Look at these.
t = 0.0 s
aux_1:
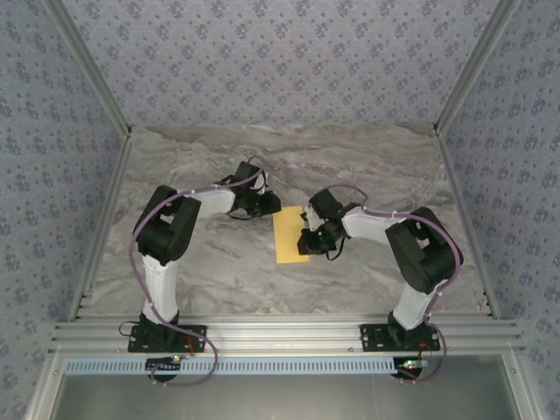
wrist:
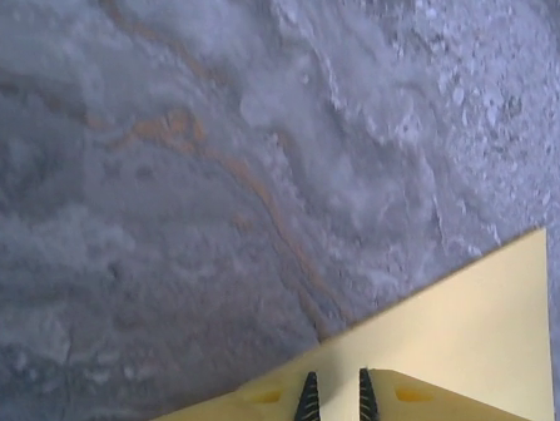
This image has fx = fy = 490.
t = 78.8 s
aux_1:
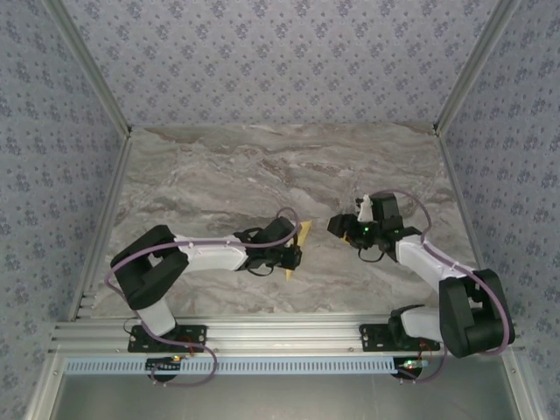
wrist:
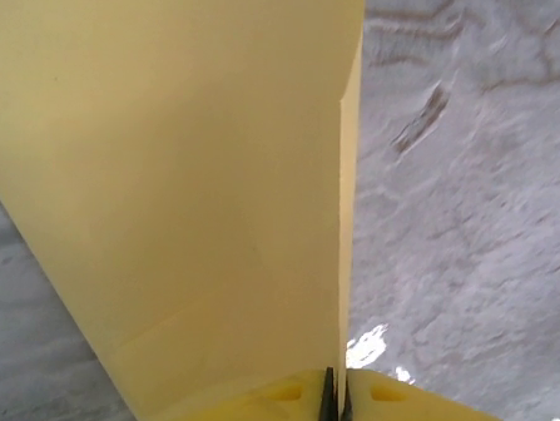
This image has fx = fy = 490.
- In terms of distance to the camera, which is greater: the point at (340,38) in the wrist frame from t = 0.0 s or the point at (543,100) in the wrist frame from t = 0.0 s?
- the point at (543,100) in the wrist frame from t = 0.0 s
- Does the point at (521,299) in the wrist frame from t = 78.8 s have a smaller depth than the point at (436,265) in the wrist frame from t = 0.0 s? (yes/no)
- no
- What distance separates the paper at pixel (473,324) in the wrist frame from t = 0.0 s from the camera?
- 119 mm
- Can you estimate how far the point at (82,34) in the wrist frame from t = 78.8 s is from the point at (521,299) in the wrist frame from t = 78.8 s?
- 131 mm
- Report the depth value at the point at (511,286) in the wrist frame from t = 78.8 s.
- 138 mm
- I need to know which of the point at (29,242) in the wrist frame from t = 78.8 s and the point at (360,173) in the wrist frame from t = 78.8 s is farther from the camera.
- the point at (360,173) in the wrist frame from t = 78.8 s
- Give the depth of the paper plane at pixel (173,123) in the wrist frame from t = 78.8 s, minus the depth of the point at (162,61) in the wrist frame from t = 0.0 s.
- 29 mm
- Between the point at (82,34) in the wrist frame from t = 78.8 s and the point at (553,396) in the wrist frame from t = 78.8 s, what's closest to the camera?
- the point at (82,34) in the wrist frame from t = 78.8 s
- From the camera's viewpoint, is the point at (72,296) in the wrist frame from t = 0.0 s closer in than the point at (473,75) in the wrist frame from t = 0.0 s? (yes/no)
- yes
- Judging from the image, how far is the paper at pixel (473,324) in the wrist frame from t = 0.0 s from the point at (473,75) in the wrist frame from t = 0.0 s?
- 61 mm
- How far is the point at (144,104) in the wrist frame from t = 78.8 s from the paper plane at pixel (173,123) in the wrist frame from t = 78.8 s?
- 7 mm
